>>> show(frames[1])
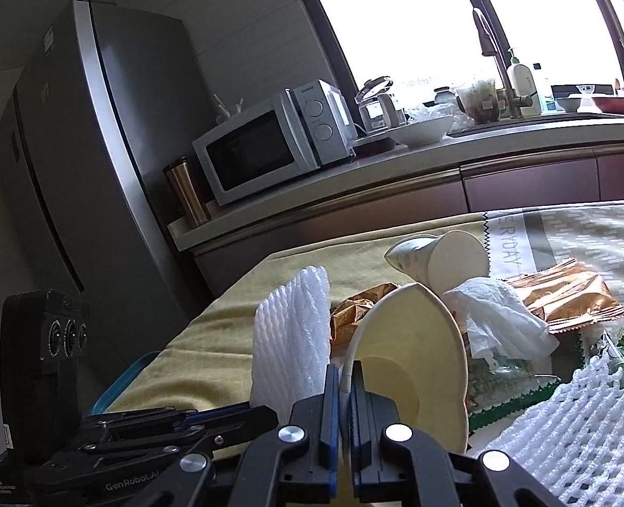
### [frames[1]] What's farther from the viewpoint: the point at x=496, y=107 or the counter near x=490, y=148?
the point at x=496, y=107

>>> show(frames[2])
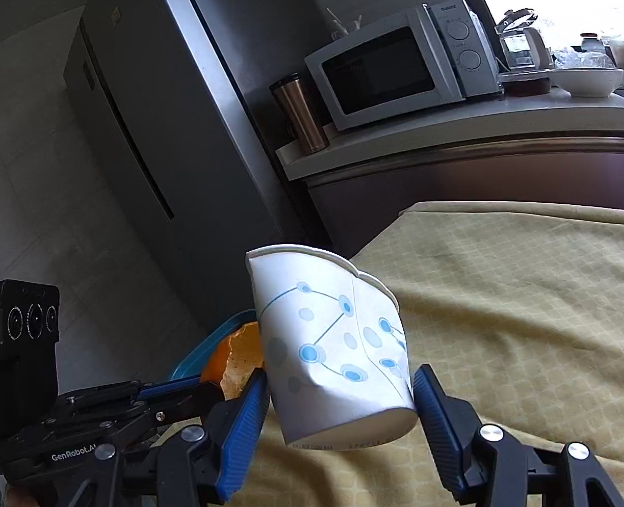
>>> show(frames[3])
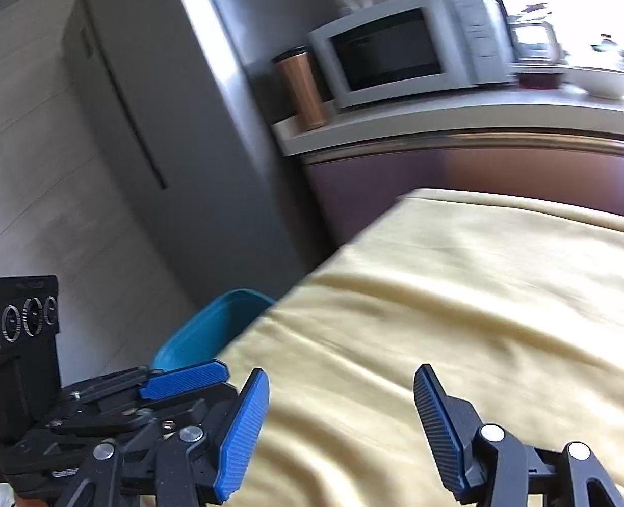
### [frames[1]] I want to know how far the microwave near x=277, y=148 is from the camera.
roughly 33.5 in

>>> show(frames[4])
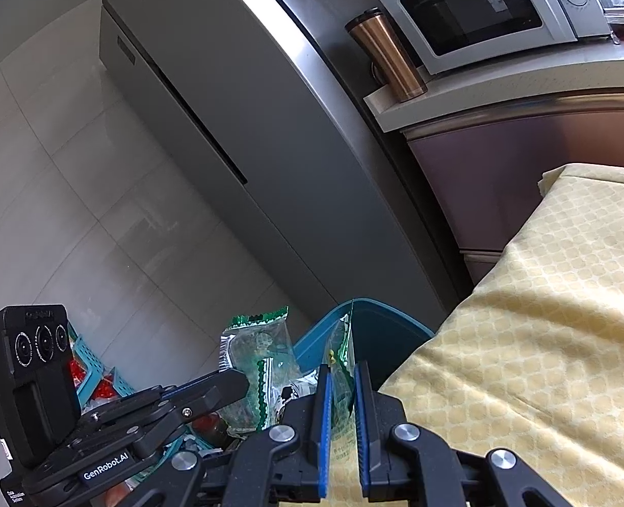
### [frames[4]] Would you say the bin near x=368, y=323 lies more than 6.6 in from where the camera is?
yes

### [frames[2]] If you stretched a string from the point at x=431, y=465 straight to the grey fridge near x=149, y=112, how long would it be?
roughly 39.0 in

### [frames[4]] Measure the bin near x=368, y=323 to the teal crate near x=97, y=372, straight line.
roughly 42.7 in

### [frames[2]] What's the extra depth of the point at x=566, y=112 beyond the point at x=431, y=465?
roughly 8.1 in

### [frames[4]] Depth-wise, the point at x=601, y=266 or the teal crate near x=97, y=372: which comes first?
the point at x=601, y=266

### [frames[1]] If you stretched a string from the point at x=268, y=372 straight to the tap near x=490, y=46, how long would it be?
roughly 38.8 in

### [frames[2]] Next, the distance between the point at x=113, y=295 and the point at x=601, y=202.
roughly 66.5 in

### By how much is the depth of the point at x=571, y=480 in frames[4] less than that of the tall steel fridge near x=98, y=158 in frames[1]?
24.5 in

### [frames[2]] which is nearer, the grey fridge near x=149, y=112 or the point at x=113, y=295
the grey fridge near x=149, y=112

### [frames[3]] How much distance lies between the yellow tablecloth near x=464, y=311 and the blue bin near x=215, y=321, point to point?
roughly 15.0 in

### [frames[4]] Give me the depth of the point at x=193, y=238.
roughly 52.6 in

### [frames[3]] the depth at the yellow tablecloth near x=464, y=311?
roughly 8.2 in

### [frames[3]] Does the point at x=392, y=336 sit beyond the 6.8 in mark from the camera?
yes

